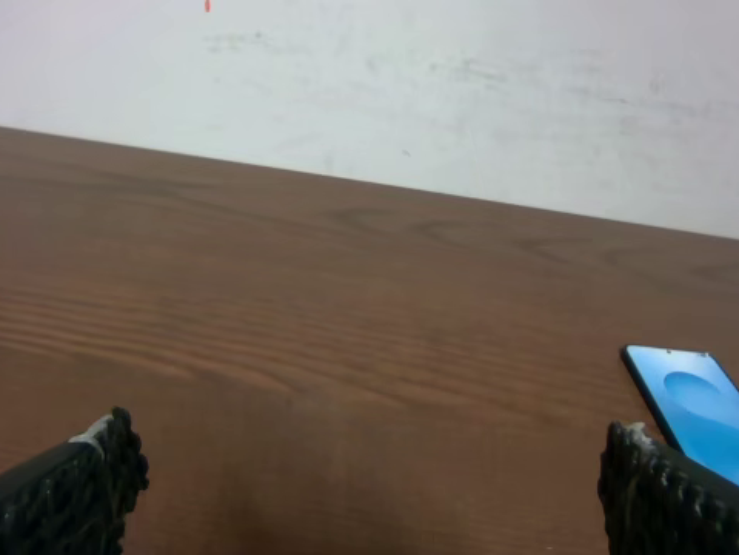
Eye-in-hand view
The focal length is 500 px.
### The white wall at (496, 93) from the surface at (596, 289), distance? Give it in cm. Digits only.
23.9

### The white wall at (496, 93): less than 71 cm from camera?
Yes

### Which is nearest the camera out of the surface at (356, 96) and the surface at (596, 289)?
surface at (596, 289)

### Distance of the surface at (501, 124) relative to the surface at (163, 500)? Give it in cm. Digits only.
49.5

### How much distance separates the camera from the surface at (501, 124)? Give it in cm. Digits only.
56.6

